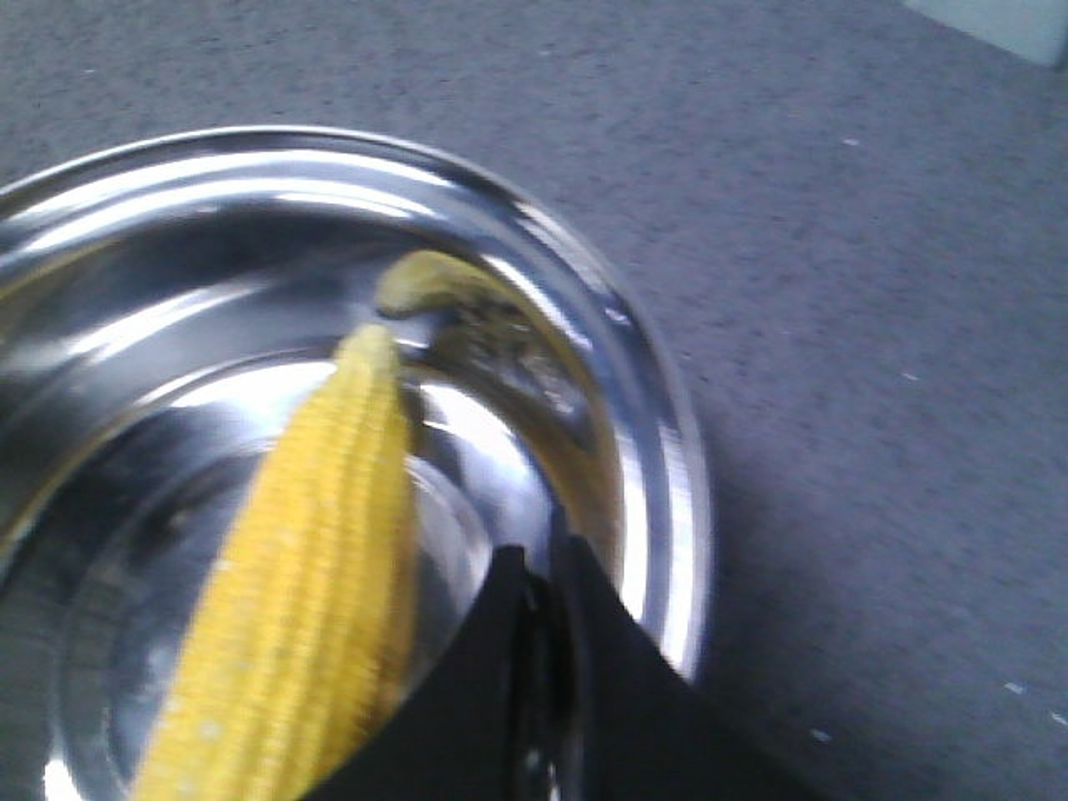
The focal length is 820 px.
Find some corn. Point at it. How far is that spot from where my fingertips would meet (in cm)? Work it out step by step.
Where the fingertips would meet: pixel (549, 606), depth: about 11.7 cm
Corn: pixel (297, 638), depth: about 20.2 cm
Ahead = object depth - fingertip depth = 20.2 - 11.7 = 8.5 cm
Right of the fingertips: about -5.9 cm
Down from the fingertips: about 3.1 cm
Distance = sqrt(ahead^2 + right^2 + down^2) = sqrt(8.5^2 + (-5.9)^2 + 3.1^2) = 10.8 cm
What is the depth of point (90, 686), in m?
0.25
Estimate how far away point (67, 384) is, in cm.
25.1
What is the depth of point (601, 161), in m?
0.40
